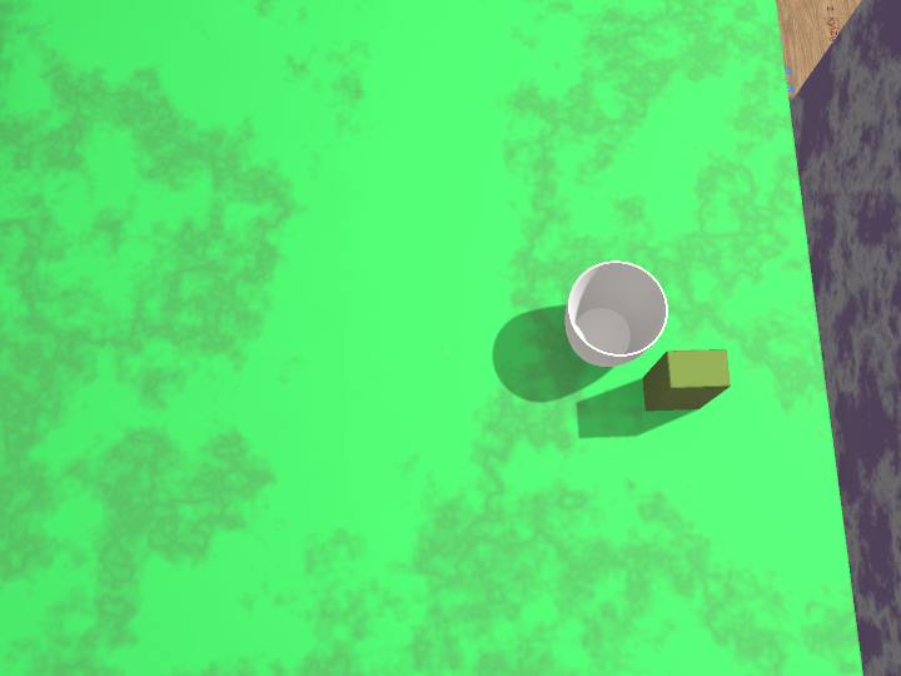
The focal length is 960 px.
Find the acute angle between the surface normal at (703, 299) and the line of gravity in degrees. 0°
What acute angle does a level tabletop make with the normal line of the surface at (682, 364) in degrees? 90°
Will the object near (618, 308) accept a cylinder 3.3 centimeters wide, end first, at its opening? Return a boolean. True
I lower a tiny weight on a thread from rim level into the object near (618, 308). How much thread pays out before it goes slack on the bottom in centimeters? 7.7 centimeters
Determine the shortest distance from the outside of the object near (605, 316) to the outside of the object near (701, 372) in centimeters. 1.0 centimeters
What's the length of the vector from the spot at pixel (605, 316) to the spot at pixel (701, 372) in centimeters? 12.0 centimeters
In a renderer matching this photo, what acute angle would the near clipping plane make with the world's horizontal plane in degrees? 15°
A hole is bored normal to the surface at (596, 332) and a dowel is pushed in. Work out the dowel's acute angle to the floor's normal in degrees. 0°
